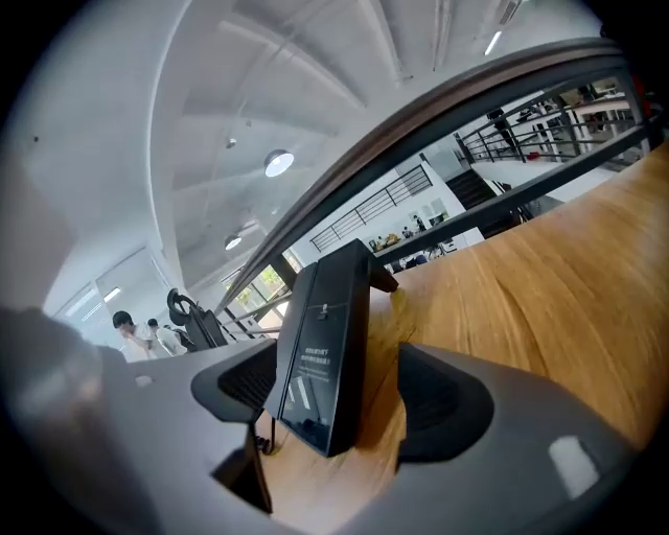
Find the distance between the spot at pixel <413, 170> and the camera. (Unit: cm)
The camera is 452.5 cm from the spot at pixel <413, 170>.
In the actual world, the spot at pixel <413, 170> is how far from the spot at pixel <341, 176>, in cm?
The distance is about 583.6 cm.
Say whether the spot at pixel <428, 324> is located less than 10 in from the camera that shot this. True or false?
True
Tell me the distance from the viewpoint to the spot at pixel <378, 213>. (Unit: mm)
Close to 5793 mm.
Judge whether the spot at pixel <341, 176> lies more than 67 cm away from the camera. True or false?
False
